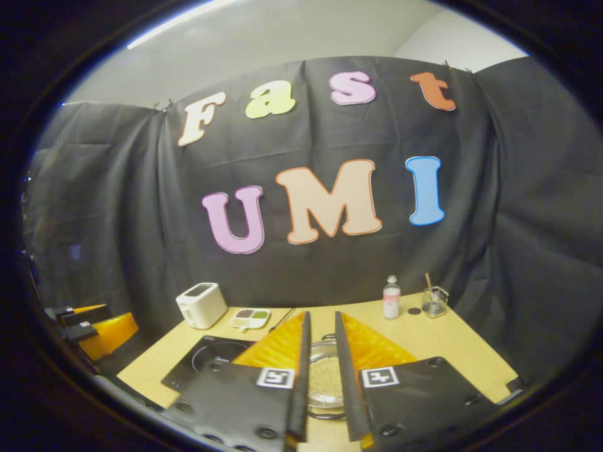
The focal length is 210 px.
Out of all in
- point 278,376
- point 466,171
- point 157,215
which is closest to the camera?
point 278,376

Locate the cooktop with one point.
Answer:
(203, 359)

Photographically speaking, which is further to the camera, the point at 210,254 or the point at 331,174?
the point at 210,254

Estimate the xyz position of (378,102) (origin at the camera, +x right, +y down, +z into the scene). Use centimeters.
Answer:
(30.5, -60.2, 65.7)

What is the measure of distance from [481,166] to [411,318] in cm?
80.4

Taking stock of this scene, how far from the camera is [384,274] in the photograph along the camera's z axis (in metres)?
0.755

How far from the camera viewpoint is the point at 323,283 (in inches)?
31.66

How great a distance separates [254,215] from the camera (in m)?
0.802

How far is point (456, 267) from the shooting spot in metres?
0.694

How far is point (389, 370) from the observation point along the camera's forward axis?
0.060 m

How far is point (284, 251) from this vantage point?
0.809 m

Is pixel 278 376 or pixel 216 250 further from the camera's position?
pixel 216 250

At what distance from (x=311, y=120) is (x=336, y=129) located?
0.112 meters

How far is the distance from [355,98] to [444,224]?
0.716 metres

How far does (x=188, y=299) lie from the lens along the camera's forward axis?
681mm

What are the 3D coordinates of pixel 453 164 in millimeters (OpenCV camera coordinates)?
(632, -305, 642)

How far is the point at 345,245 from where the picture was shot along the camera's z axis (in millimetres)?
762

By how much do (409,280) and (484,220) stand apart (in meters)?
0.489

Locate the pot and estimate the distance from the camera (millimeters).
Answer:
[322, 376], 399 millimeters
